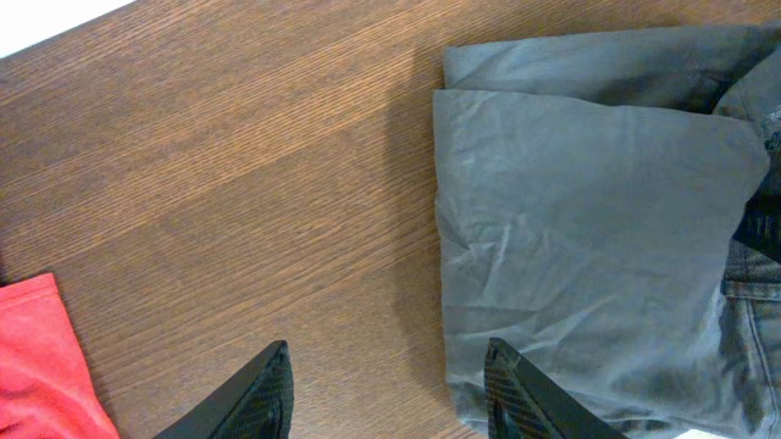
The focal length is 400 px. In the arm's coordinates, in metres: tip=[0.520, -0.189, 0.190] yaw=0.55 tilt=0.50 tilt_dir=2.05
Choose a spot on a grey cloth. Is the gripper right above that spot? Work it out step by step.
Grey cloth: pixel (603, 134)
Going straight down, the gripper lands at: (379, 277)
Offset right in the picture ≈ 0.143 m
Offset up in the picture ≈ 0.098 m
Picture right, in the arm's axes = (cos(yaw), sin(yaw)) = (cos(0.55), sin(0.55)) = (0.853, 0.523)
Picture up, in the arm's axes = (-sin(yaw), cos(yaw)) = (-0.523, 0.853)
Move = offset right × picture right + offset up × picture up = 0.143 × (0.853, 0.523) + 0.098 × (-0.523, 0.853) = (0.071, 0.158) m
Goal = tip + move = (0.520, -0.189) + (0.071, 0.158) = (0.591, -0.031) m
Distance to move = √(0.071² + 0.158²) = 0.173 m
Lined up (within 0.02 m)? 0.173 ≥ 0.02, so no
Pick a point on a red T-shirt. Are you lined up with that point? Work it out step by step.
Red T-shirt: pixel (50, 406)
Going straight down, the gripper lands at: (379, 277)
Offset right in the picture ≈ -0.223 m
Offset up in the picture ≈ -0.088 m
Picture right, in the arm's axes = (cos(yaw), sin(yaw)) = (cos(0.55), sin(0.55)) = (0.853, 0.523)
Picture up, in the arm's axes = (-sin(yaw), cos(yaw)) = (-0.523, 0.853)
Move = offset right × picture right + offset up × picture up = -0.223 × (0.853, 0.523) + (-0.088) × (-0.523, 0.853) = (-0.144, -0.192) m
Goal = tip + move = (0.520, -0.189) + (-0.144, -0.192) = (0.376, -0.381) m
Distance to move = √((-0.144)² + (-0.192)²) = 0.240 m
Lined up (within 0.02 m)? 0.240 ≥ 0.02, so no
